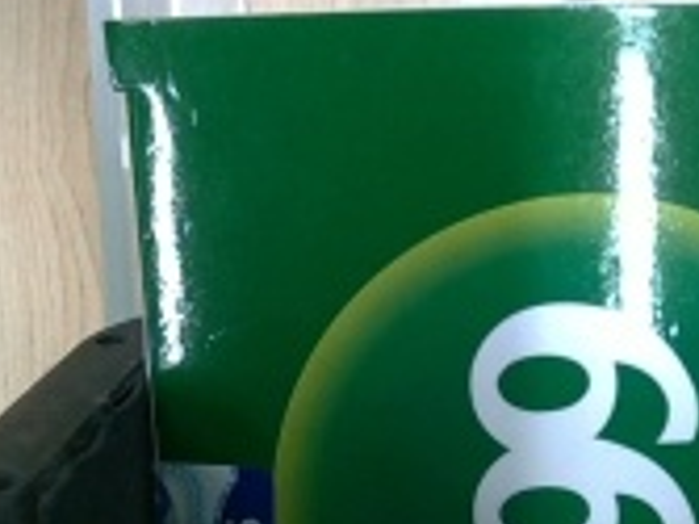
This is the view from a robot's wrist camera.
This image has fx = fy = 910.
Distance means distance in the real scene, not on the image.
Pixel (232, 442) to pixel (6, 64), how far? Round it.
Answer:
16 centimeters
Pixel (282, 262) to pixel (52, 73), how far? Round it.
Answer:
15 centimeters
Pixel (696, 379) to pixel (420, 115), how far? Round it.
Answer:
3 centimeters
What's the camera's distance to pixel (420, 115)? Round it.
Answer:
8 centimeters
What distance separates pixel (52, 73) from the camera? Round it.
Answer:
22 centimeters
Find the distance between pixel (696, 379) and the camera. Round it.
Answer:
7 centimeters
